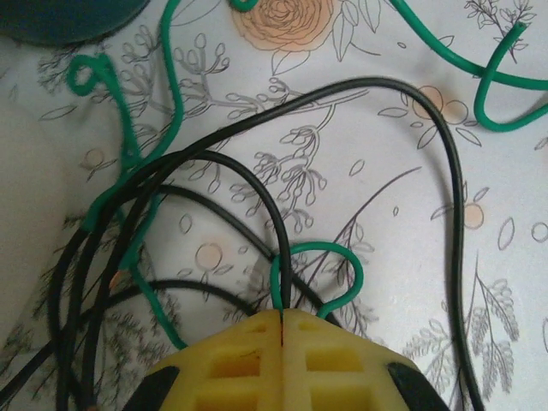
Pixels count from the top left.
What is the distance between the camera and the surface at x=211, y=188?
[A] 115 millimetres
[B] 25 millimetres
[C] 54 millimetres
[A]
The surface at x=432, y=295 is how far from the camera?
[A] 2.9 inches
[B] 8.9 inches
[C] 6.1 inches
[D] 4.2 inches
[D]
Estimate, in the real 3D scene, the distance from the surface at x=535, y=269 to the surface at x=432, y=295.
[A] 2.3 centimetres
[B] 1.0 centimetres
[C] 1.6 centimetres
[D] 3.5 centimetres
[D]
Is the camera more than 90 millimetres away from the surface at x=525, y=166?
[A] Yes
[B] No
[A]
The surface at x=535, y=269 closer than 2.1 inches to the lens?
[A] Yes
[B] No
[B]
